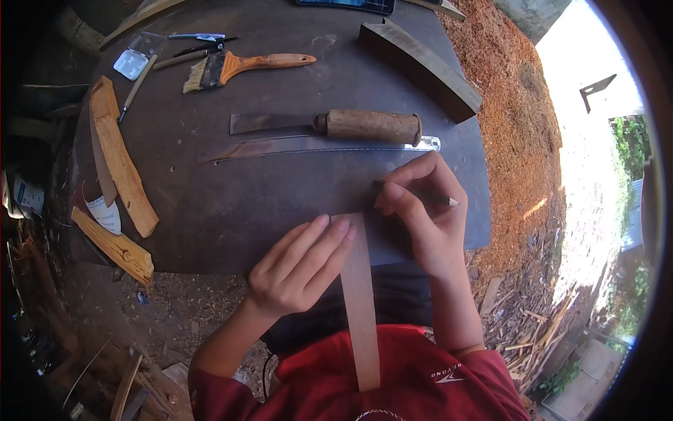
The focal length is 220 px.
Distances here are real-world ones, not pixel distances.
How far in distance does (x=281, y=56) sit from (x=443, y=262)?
0.30 meters

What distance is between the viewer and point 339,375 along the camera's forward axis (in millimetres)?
270

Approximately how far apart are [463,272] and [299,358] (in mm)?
312

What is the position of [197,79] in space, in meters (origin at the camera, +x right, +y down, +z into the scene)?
(-0.175, -0.172, 0.202)

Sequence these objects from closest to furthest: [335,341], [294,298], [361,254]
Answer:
1. [294,298]
2. [361,254]
3. [335,341]

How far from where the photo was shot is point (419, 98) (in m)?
0.25

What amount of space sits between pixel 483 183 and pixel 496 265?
1.24 meters

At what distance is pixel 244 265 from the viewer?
22.8cm

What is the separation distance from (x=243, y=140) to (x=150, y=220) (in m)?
0.15

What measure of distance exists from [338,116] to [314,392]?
35.2 cm

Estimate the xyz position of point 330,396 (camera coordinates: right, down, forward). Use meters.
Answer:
(-0.001, 0.254, 0.214)

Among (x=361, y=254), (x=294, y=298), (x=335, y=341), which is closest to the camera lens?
(x=294, y=298)

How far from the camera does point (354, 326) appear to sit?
0.23 meters

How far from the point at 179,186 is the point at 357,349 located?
0.30m

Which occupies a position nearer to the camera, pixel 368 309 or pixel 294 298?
pixel 294 298

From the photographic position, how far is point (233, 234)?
0.22 metres

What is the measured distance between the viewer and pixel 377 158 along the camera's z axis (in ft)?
0.79

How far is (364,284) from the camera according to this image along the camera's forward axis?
0.23 metres

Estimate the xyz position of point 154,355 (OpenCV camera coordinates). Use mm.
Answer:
(-1364, 1105, 929)

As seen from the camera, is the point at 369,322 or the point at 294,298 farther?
the point at 369,322

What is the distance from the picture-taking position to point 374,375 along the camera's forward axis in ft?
0.77

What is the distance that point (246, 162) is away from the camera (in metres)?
0.22

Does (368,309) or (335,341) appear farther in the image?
(335,341)
